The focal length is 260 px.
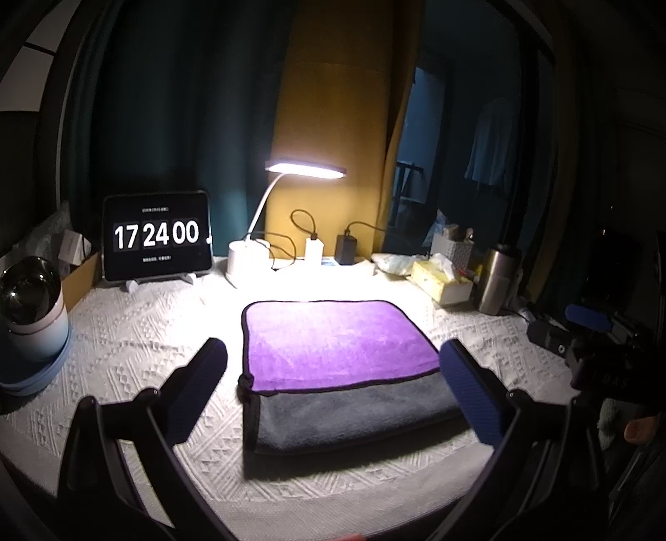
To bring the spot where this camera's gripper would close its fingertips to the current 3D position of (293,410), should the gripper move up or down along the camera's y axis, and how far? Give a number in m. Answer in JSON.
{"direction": "down", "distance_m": 0.122}

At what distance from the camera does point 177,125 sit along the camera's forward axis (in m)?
0.425

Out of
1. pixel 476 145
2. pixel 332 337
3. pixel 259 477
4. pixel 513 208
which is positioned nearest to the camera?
pixel 259 477

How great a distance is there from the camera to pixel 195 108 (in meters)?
0.421

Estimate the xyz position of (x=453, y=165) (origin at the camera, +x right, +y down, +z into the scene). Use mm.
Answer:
(1152, -975, 2072)

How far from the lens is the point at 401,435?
0.782 feet

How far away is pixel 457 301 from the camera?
51.8cm

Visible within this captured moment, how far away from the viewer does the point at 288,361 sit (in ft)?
1.081

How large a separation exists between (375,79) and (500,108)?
1.679m

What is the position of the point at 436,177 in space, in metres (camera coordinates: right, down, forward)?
(1.058, -0.912, 2.283)

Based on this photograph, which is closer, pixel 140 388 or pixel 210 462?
pixel 210 462

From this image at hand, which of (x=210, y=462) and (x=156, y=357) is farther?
(x=156, y=357)

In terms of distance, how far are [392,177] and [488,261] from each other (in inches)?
12.20

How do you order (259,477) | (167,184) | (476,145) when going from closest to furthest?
(259,477)
(167,184)
(476,145)

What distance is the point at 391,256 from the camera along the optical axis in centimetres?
66.2

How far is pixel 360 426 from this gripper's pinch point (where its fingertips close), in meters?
0.165

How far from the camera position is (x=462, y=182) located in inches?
78.50

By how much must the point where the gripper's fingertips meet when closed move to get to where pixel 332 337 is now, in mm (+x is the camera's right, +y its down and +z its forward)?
(3, 75, 266)

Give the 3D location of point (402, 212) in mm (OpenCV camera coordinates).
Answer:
(730, -577, 2504)

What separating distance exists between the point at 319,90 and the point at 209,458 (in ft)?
2.125

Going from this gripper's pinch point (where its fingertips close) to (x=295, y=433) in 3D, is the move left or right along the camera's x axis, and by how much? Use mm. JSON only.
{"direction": "left", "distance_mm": 35}

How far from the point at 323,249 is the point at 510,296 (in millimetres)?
490

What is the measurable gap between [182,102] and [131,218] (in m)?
0.276

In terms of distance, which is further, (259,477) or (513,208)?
(513,208)

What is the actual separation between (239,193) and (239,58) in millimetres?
328

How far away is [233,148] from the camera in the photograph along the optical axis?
19.31 inches

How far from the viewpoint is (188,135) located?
447 millimetres
